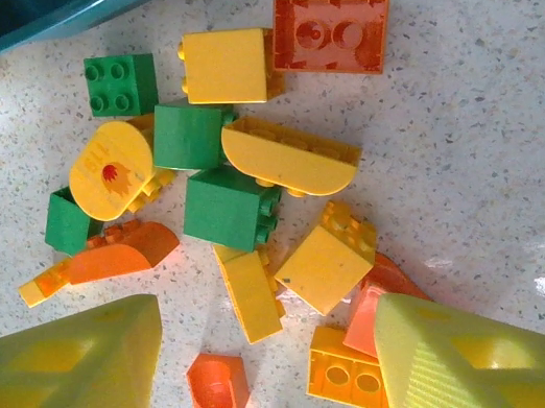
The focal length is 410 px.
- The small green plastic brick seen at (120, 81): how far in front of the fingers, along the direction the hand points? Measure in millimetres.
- 141 mm
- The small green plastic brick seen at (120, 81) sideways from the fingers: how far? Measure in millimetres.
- left: 75 mm
